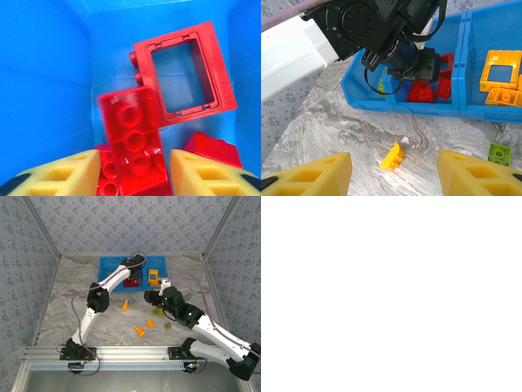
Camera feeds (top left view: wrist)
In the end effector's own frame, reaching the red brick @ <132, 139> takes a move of 0.1 cm to the left, 0.8 cm up and 0.7 cm forward.
